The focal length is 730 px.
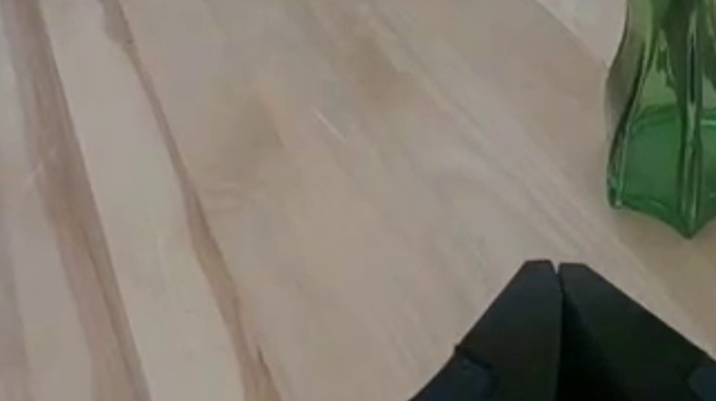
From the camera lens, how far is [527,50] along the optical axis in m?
0.325

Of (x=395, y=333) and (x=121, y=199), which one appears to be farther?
(x=121, y=199)

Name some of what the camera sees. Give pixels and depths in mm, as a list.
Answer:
- green vase [681, 123]: 222 mm

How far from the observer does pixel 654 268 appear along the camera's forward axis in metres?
0.250

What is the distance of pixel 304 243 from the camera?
12.55 inches

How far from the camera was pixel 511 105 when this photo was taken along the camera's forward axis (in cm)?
31.2

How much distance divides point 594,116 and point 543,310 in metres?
0.230

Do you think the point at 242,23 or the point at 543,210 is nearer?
the point at 543,210

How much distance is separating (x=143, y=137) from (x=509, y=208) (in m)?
0.204

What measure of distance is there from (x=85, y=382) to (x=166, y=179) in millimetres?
99

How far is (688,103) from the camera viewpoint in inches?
8.51

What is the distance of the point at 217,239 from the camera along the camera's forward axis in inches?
13.36

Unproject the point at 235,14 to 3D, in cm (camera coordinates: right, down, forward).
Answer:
(-6.7, -10.6, 42.1)

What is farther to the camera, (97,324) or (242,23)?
(242,23)

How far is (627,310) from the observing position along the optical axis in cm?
8.2

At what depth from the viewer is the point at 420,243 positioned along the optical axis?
0.296 meters

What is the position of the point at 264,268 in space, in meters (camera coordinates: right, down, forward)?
(-0.038, 0.029, 0.320)

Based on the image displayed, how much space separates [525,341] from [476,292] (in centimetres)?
20.3
